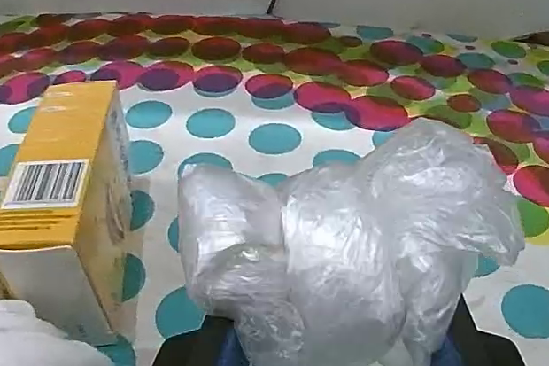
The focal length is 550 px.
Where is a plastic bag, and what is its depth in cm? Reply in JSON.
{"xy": [342, 267], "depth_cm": 9.3}
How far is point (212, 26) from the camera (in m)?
0.34
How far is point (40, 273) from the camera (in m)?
0.14
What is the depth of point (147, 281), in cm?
18.5
